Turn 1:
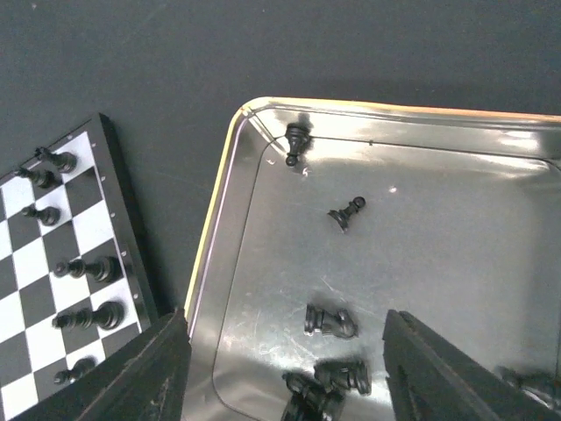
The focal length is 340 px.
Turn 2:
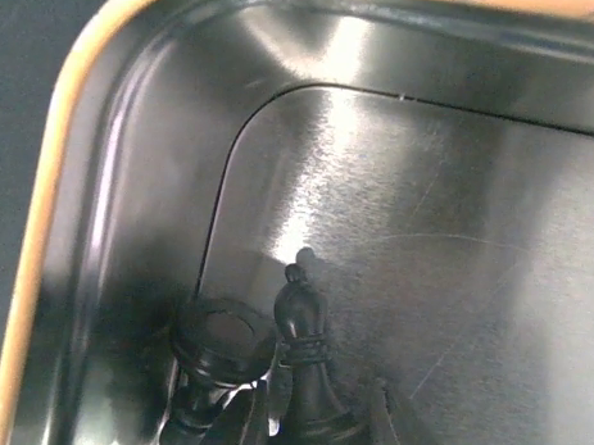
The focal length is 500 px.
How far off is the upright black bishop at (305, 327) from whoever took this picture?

Around 9.4 centimetres.

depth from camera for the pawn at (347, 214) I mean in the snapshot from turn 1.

21.0 centimetres from the camera.

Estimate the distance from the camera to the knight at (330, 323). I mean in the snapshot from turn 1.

The knight at (330, 323) sits about 19.6 centimetres away.

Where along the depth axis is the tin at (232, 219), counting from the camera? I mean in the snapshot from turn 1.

21.3 centimetres or so.

